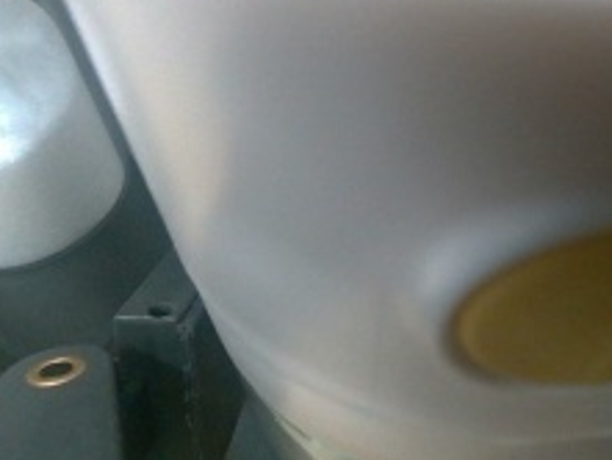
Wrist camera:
What's the extra depth of pixel 20,231 beyond pixel 192,453? Use centimeters. Leave out the unit. -> 10.1
Along the viewing direction, how far away is pixel 26,441? Use centimeters. Leave out the unit. -> 6.0
how far away is pixel 148,358 from the camera in this shot
Use centimeters. Leave out the unit. -> 7.7
